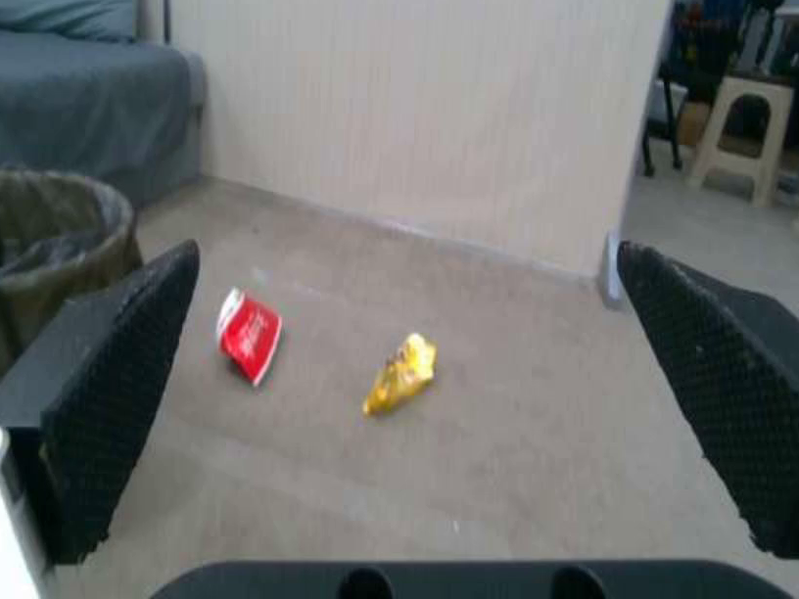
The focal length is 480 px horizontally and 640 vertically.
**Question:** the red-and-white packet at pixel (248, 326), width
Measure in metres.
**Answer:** About 0.095 m, judging by the image.

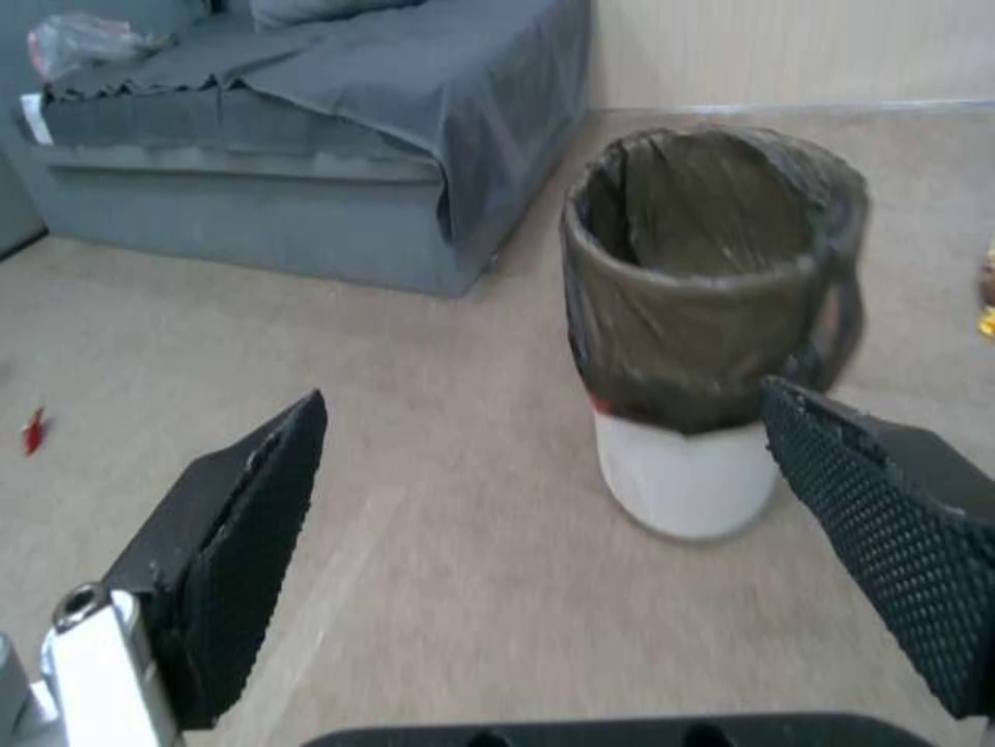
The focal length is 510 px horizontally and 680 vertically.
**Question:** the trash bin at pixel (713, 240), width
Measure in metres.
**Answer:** About 0.245 m, judging by the image.

